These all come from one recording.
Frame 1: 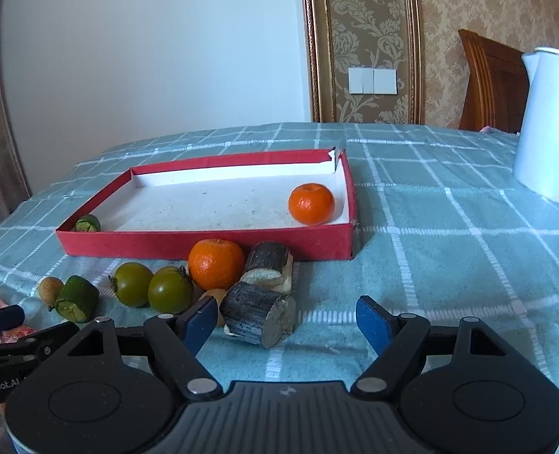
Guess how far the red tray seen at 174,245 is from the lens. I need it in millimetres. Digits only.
234

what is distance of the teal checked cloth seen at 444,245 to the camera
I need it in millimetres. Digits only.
230

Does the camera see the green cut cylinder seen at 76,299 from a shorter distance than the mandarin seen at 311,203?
yes

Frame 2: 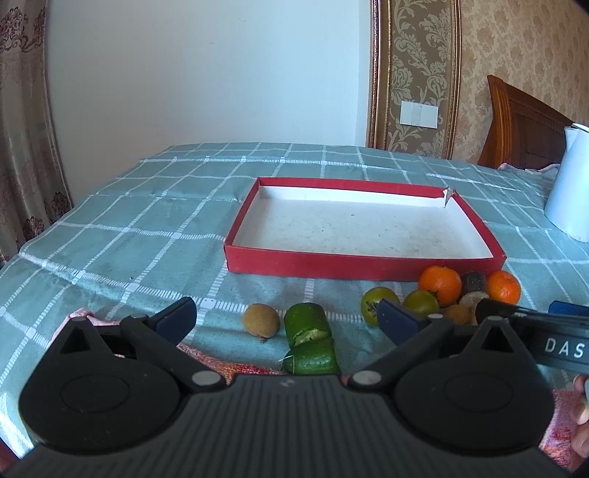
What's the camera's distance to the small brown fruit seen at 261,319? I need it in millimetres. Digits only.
199

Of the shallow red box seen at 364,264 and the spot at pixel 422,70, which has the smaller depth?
shallow red box seen at 364,264

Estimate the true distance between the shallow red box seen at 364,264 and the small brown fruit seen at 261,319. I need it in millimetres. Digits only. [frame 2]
111

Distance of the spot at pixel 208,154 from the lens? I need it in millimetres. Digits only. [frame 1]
530

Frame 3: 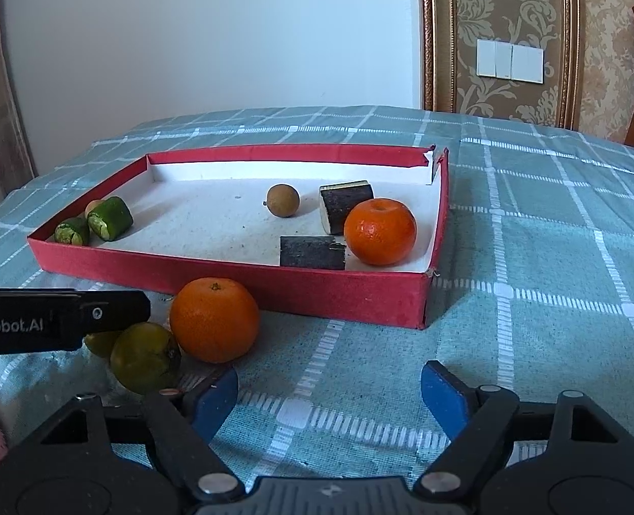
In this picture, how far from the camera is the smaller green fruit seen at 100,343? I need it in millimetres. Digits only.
166

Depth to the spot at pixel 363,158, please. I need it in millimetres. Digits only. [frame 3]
331

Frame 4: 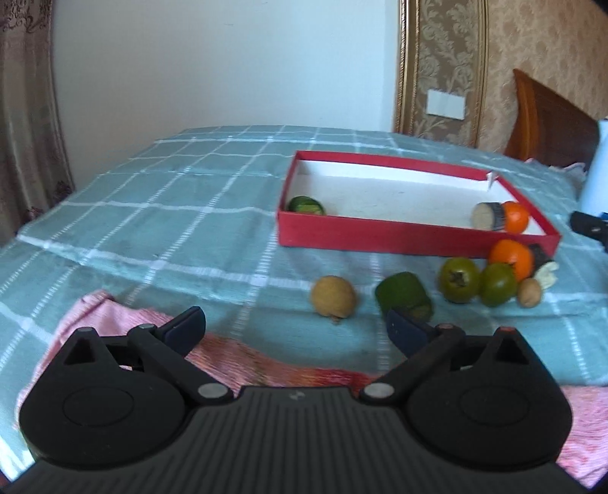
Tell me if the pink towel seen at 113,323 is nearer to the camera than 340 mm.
yes

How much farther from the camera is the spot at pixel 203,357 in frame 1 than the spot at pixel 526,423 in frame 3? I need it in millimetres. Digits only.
85

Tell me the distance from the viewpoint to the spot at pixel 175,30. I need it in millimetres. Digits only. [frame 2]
684

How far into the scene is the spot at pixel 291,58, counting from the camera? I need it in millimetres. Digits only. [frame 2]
788

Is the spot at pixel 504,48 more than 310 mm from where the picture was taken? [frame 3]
yes

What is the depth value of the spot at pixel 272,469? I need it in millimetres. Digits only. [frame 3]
127

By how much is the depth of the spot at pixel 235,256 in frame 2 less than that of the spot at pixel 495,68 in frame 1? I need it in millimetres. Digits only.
495

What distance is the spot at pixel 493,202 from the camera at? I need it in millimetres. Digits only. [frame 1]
288

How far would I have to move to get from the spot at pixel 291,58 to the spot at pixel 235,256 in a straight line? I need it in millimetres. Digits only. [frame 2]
807

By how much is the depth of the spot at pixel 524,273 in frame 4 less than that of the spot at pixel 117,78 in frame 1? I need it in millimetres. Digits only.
611

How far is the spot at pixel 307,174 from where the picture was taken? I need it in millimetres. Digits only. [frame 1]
378

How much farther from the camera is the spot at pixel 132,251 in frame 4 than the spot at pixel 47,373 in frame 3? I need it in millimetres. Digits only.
62

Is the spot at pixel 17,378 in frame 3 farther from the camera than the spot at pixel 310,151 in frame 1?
no

